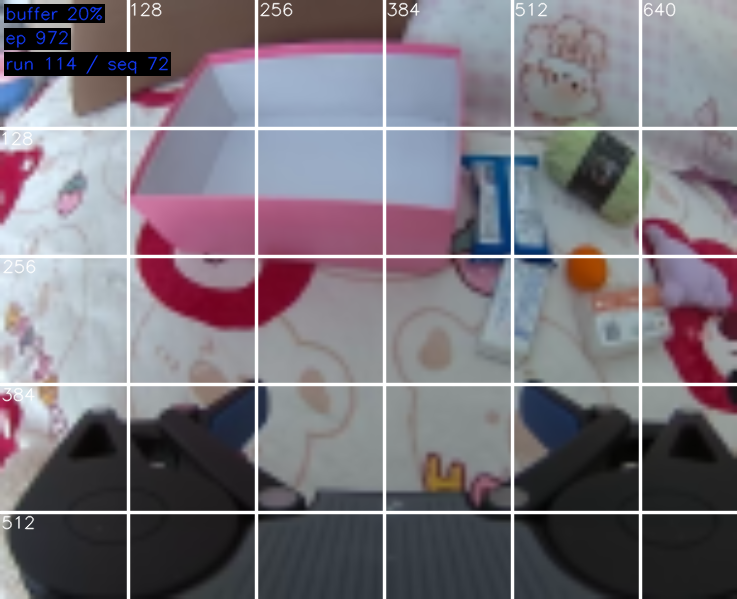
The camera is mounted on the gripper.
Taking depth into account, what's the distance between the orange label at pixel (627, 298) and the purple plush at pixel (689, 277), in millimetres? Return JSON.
{"estimate_mm": 76}

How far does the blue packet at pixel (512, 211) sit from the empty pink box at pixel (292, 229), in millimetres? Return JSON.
{"estimate_mm": 201}

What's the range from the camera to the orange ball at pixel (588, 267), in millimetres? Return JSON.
{"estimate_mm": 309}

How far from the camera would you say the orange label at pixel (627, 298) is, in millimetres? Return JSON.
{"estimate_mm": 294}

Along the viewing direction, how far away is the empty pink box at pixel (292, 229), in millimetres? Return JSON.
{"estimate_mm": 309}

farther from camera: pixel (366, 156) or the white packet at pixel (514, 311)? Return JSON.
{"estimate": "pixel (366, 156)"}

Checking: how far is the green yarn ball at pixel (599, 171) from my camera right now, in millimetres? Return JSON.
{"estimate_mm": 318}

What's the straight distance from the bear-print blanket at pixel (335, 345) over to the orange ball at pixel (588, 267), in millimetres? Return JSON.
{"estimate_mm": 232}

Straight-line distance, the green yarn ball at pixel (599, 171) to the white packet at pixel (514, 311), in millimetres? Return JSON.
{"estimate_mm": 164}

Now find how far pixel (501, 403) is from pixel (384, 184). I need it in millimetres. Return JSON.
{"estimate_mm": 239}

